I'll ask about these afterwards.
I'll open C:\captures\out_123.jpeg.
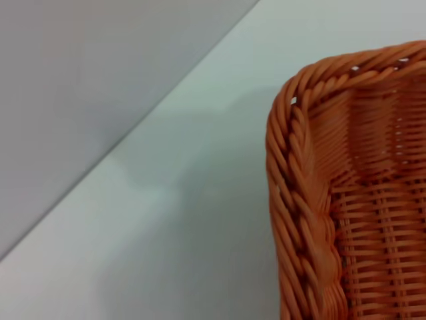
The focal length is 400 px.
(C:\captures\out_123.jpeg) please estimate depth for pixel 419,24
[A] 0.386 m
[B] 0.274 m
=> [B]
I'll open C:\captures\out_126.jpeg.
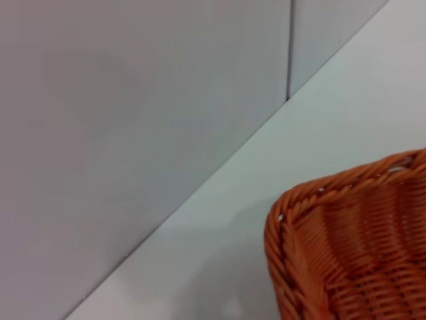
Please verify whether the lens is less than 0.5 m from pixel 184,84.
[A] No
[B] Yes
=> [B]
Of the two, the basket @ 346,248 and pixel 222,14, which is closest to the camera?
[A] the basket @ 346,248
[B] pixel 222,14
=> [B]
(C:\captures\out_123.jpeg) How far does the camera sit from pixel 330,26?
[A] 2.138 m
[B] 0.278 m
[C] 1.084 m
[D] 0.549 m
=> [B]
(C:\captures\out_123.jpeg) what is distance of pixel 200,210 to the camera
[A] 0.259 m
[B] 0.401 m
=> [A]
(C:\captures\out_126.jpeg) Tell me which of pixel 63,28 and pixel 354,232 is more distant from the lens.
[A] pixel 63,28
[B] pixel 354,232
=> [B]
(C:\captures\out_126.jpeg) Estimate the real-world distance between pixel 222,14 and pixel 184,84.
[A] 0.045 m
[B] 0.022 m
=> [A]
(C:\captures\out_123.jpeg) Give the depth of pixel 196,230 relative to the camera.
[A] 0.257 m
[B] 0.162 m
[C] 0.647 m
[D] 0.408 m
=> [A]
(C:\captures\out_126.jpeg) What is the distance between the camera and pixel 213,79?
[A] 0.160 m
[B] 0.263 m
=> [B]
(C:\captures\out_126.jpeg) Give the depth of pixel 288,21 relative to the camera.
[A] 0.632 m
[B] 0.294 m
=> [B]
